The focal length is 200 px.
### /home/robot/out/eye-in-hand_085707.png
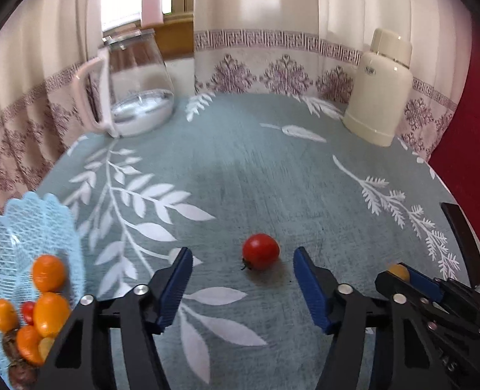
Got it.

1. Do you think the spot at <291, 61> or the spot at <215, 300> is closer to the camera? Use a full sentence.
For the spot at <291, 61> versus the spot at <215, 300>, closer to the camera is the spot at <215, 300>.
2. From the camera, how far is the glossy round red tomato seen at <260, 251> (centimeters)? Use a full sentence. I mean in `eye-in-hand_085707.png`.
The distance between the lens and the glossy round red tomato seen at <260, 251> is 14 cm.
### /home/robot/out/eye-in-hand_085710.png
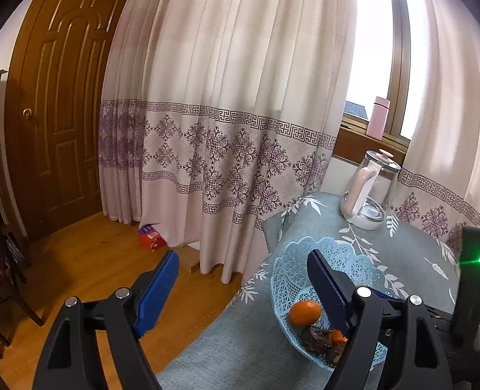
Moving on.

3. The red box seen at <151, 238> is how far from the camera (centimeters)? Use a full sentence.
Seen from the camera, the red box seen at <151, 238> lies at a depth of 118 cm.
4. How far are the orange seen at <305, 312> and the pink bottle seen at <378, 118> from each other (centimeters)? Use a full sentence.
The segment joining the orange seen at <305, 312> and the pink bottle seen at <378, 118> has a length of 69 cm.
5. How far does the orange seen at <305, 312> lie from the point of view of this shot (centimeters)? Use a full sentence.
The distance from the camera to the orange seen at <305, 312> is 19 cm.
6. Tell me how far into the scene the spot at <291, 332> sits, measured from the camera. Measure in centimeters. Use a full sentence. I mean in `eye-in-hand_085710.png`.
Relative to the camera, the spot at <291, 332> sits at a depth of 19 cm.
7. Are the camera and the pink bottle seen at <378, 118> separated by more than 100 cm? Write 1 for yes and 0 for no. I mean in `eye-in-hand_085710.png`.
0
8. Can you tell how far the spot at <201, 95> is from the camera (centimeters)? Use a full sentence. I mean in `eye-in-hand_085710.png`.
The spot at <201, 95> has a depth from the camera of 82 cm.
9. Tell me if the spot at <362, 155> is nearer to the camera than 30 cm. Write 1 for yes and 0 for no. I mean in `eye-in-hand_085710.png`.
0
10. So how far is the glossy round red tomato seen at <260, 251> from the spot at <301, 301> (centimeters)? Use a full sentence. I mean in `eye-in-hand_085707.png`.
The distance separating the glossy round red tomato seen at <260, 251> and the spot at <301, 301> is roughly 5 cm.
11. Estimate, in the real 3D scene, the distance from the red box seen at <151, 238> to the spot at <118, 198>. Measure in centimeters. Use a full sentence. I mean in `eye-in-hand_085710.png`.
The estimated distance from the spot at <118, 198> to the red box seen at <151, 238> is 40 cm.
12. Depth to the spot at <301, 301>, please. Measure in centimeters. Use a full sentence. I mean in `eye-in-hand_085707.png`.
Judging by eye, the spot at <301, 301> is 13 cm from the camera.
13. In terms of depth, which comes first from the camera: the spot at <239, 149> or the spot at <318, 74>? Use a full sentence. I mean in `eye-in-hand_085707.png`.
In the comparison between the spot at <239, 149> and the spot at <318, 74>, the closer to the camera is the spot at <239, 149>.
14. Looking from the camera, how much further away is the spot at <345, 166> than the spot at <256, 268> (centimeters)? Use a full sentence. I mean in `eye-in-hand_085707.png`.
Measured from the camera, the spot at <345, 166> sits behind the spot at <256, 268> by 10 cm.
